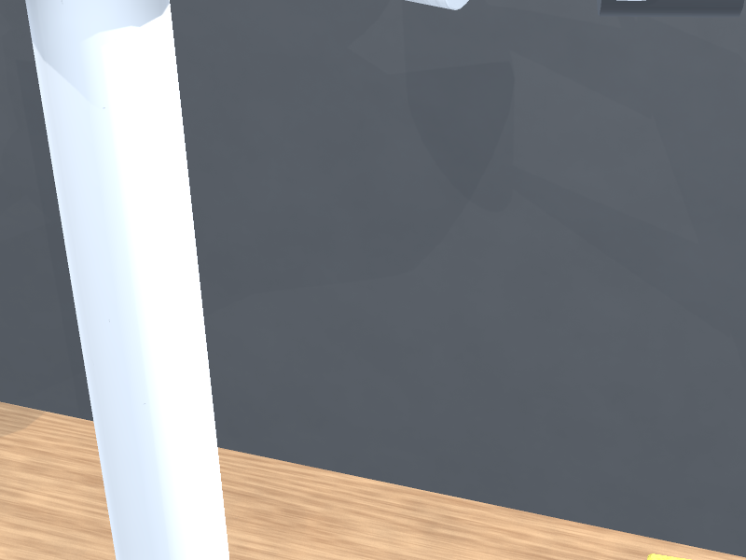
Operator: Is point [343, 28] nearer the camera than point [682, 558], or is it the reverse?
Robot: point [682, 558]
Operator: Let me know the depth of point [72, 160].
Robot: 67.4 cm
Operator: Depth comparison between point [514, 264] and point [181, 289]: which is farther?
Robot: point [514, 264]
Operator: Can you see whether point [62, 7] or point [283, 7] is farther from the camera?
Robot: point [283, 7]
